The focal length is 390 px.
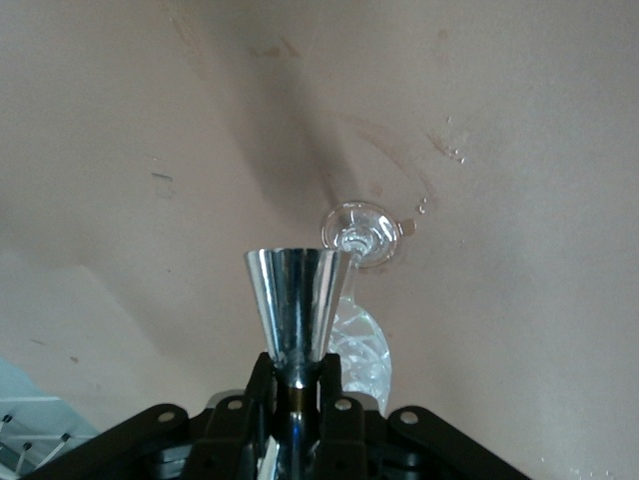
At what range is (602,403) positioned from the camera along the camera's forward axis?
0.402m

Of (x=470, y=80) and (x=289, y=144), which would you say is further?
(x=289, y=144)

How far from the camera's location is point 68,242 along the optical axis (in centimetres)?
43.3

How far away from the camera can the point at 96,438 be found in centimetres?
10.1

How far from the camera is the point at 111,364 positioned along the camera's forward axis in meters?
0.578

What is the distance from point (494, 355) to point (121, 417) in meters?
0.643

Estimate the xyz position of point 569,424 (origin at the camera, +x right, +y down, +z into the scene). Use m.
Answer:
(0.279, 0.203, 0.433)

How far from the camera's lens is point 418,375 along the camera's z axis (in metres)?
0.439

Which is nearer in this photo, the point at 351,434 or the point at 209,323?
the point at 351,434

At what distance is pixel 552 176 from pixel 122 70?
33.3 cm

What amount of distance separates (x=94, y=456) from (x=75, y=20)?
31.3 cm

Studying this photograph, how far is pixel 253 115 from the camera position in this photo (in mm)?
297

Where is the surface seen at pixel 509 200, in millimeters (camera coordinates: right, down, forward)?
(142, -33, 293)

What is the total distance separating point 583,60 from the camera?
0.230 m

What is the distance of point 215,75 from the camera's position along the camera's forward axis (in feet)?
0.934

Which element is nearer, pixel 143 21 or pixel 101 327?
pixel 143 21

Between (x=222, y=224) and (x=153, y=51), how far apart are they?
153 millimetres

